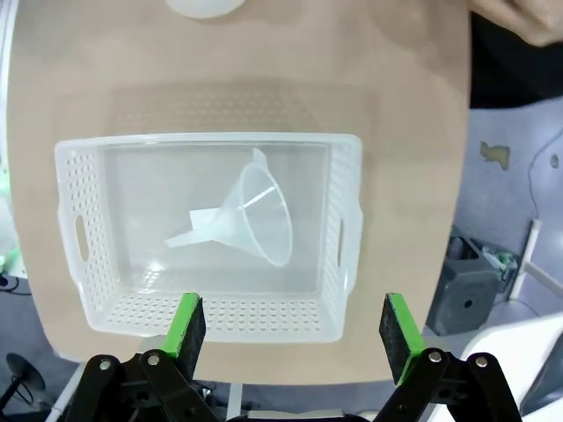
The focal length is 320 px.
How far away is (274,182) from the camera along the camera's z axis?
343 millimetres

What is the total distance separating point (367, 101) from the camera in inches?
12.64

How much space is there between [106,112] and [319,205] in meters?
0.27

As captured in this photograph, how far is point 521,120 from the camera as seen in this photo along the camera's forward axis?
3.819 feet

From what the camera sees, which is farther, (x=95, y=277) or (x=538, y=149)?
(x=538, y=149)

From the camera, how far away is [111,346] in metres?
0.41

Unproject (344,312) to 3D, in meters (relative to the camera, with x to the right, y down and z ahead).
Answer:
(0.062, 0.098, 0.312)

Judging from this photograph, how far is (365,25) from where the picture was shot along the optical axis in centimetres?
29.4

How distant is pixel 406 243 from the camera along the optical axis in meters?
0.38

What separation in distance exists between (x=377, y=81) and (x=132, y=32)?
10.89 inches

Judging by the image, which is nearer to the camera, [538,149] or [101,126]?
[101,126]

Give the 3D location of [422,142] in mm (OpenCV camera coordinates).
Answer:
(161, -86, 338)

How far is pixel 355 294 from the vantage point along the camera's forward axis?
0.39 metres

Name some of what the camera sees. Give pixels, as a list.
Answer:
- clear funnel (260,214)

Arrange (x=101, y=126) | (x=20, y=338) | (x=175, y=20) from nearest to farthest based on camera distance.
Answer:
1. (x=175, y=20)
2. (x=101, y=126)
3. (x=20, y=338)

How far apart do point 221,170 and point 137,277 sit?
176 millimetres

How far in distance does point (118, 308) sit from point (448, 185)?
0.43 m

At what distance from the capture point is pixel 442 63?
0.31 meters
